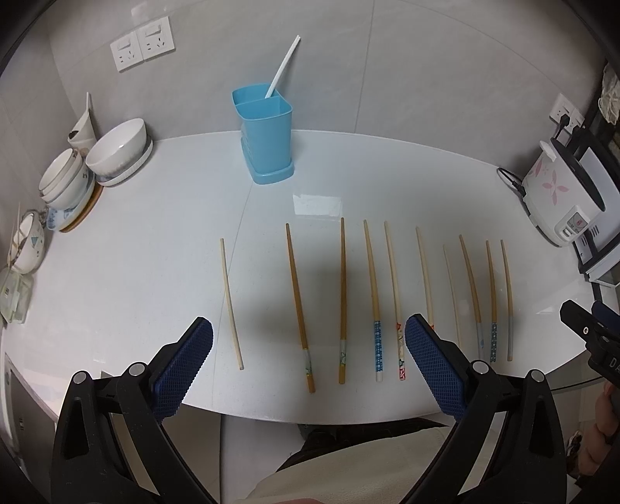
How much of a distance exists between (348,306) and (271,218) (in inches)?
6.94

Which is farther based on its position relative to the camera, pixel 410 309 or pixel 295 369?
pixel 410 309

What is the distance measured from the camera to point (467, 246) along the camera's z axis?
0.347 meters

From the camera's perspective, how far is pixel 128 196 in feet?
1.301

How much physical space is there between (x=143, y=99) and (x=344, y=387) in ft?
2.282

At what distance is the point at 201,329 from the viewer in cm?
9.1

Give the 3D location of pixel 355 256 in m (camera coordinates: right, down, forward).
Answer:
(0.070, 0.002, 0.335)

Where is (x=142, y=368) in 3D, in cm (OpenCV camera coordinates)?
(-5.7, 3.9, 6.1)

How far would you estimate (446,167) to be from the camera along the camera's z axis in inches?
17.69

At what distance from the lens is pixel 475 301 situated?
0.979 ft

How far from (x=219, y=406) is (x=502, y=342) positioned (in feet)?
1.372

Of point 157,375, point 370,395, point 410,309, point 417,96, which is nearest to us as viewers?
point 157,375

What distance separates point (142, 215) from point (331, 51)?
18.48 inches

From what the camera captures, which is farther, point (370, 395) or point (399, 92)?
point (399, 92)

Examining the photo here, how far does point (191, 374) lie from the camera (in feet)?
0.257

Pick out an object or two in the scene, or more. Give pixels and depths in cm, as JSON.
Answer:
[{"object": "grey tiled wall", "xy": [388, 78], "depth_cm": 35.2}]

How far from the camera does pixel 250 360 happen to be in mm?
263

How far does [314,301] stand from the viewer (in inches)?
11.89
